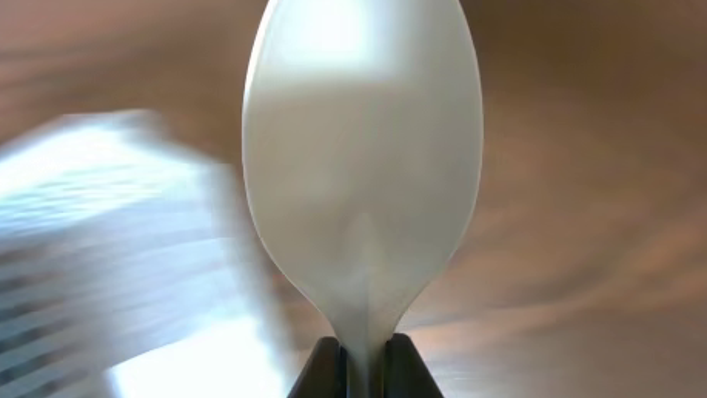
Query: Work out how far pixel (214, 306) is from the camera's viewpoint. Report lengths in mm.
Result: 260 millimeters
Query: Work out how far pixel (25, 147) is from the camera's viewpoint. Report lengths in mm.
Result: 279 millimeters
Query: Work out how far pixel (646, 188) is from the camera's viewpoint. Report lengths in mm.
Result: 233 millimeters
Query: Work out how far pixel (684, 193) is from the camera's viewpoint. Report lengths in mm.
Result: 230 millimeters
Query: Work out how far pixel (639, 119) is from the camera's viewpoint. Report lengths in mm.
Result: 233 millimeters
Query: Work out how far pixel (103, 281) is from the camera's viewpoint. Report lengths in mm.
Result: 269 millimeters
